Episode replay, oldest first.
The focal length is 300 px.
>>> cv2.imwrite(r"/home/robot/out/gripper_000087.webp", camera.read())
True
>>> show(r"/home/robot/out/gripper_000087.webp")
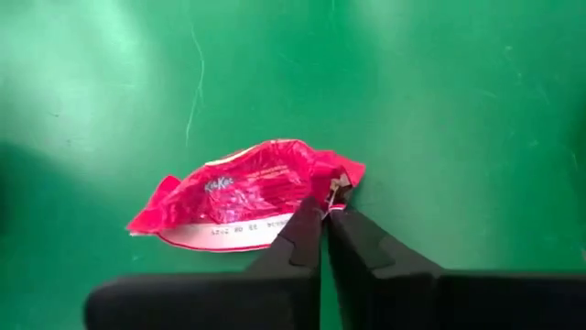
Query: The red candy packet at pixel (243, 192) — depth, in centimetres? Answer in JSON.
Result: {"estimate_cm": 12.1}
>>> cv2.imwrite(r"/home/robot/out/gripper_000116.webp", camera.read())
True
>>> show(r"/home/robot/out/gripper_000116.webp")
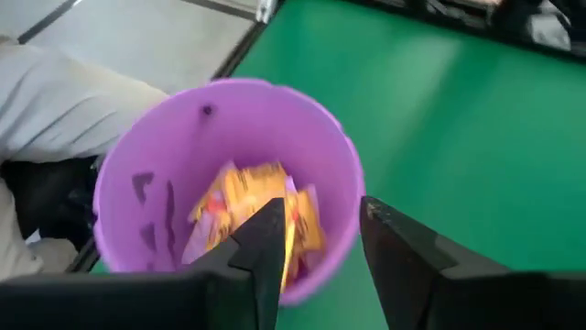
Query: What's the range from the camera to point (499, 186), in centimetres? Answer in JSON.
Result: {"estimate_cm": 34.2}
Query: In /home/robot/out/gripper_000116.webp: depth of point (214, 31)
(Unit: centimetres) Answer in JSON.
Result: {"estimate_cm": 156.7}
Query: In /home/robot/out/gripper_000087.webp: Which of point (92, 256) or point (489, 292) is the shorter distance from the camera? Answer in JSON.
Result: {"estimate": "point (489, 292)"}
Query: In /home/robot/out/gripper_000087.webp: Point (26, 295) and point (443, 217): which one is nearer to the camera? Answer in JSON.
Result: {"estimate": "point (443, 217)"}
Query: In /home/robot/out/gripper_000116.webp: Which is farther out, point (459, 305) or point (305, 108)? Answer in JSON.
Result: {"estimate": "point (305, 108)"}
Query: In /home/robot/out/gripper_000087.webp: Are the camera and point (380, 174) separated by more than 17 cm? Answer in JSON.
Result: {"estimate": false}
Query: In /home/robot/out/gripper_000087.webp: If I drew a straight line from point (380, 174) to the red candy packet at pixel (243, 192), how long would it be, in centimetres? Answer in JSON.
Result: {"estimate_cm": 5.6}
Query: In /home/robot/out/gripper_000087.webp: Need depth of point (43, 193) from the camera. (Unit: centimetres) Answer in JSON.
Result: {"estimate_cm": 15.5}
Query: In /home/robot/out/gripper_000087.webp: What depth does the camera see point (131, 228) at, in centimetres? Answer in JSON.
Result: {"estimate_cm": 11.5}
